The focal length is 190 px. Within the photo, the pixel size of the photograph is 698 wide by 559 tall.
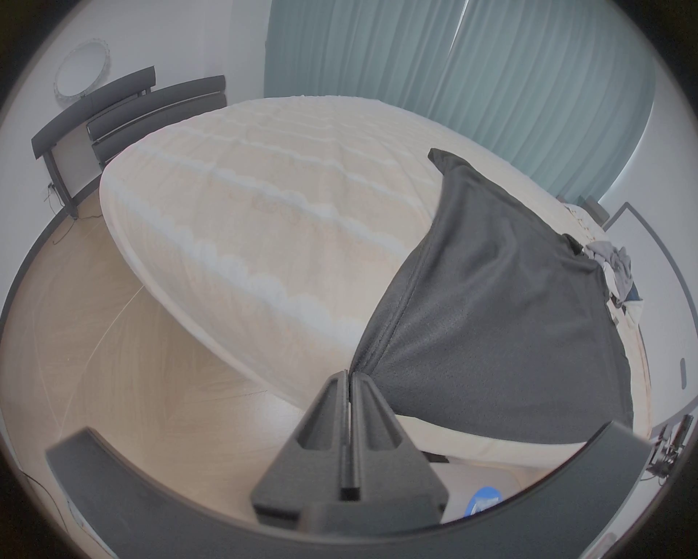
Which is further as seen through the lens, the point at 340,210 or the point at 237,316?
the point at 340,210

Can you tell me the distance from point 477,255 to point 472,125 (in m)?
1.70

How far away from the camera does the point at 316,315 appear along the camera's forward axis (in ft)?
0.35

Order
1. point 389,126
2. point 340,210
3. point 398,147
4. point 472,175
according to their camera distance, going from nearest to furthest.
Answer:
point 340,210 < point 472,175 < point 398,147 < point 389,126

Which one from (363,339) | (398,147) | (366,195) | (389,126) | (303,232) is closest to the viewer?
(363,339)

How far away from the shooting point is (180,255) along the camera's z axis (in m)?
0.11

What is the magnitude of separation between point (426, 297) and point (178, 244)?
0.19 metres

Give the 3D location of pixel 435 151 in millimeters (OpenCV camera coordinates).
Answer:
(162, -238, 291)

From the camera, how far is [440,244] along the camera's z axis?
0.14m

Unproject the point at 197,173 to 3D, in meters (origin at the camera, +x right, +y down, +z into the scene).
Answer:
(-0.155, -0.110, 0.147)

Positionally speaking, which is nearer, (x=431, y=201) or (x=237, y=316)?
(x=237, y=316)

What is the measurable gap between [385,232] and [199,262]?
14.2 centimetres

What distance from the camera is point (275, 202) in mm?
141

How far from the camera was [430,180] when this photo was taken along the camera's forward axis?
9.11 inches

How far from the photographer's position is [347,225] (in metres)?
0.14

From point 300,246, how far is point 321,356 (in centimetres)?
7.2

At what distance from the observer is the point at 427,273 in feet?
0.41

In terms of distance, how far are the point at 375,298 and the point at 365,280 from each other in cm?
1.4

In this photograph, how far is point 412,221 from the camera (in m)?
0.17

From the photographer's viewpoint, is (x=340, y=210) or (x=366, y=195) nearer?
(x=340, y=210)

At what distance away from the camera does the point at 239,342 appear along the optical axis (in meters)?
0.12

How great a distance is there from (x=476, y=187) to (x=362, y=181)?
0.18 meters

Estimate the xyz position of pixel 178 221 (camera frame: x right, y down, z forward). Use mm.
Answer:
(-138, -48, 118)
